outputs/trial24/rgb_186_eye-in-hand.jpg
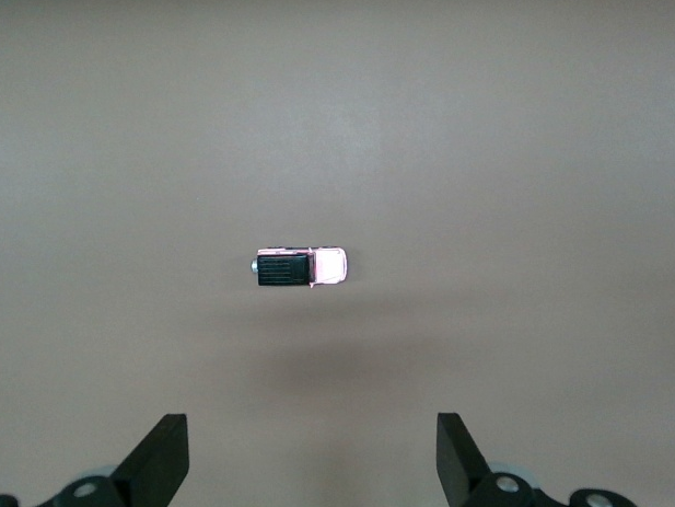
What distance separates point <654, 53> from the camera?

57.6 cm

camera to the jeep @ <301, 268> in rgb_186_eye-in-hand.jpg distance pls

58.1 cm

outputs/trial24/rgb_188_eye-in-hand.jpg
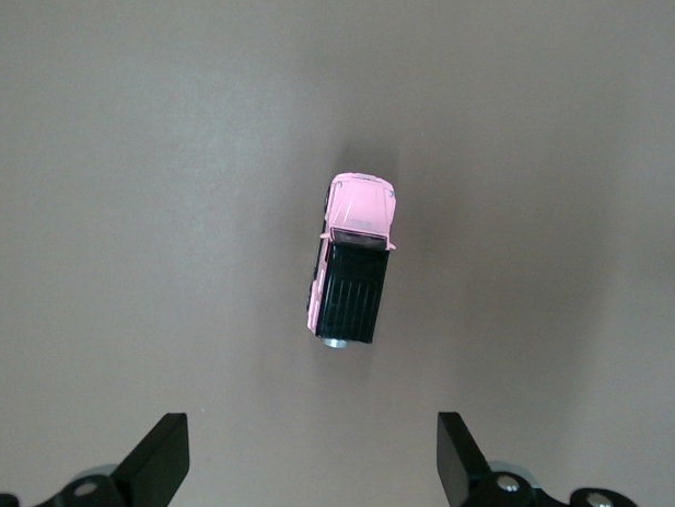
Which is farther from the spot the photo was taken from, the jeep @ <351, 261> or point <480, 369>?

point <480, 369>

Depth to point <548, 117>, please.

34.7 cm

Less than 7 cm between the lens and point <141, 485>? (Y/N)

N

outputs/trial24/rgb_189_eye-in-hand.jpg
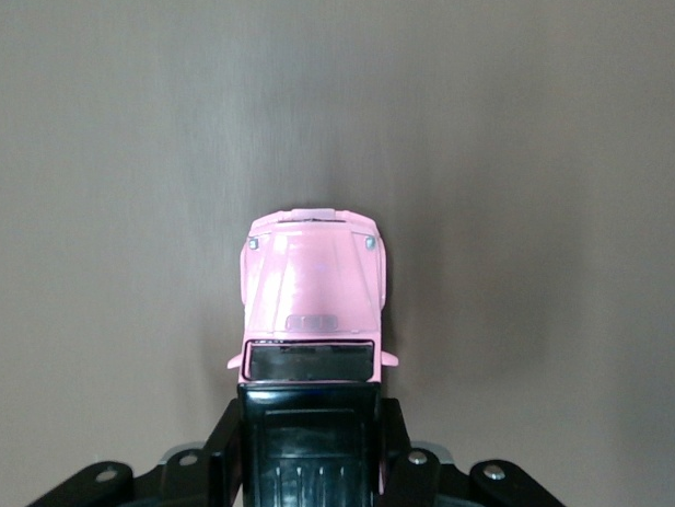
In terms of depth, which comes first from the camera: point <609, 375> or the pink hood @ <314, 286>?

the pink hood @ <314, 286>

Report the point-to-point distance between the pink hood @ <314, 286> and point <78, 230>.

10.0 cm

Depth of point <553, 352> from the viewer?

17.0 cm

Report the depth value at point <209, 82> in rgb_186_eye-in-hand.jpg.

59.4 cm

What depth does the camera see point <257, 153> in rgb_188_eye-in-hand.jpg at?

32.6 cm

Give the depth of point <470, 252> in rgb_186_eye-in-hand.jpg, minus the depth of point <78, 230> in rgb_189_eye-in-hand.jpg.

45.2 cm

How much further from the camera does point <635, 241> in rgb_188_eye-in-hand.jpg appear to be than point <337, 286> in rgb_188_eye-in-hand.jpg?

7.3 cm

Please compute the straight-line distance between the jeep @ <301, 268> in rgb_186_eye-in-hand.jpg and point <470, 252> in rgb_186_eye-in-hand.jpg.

24.7 cm

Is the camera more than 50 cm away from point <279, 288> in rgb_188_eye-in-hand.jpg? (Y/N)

N

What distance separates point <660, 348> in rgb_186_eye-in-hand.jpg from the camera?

62.7 cm

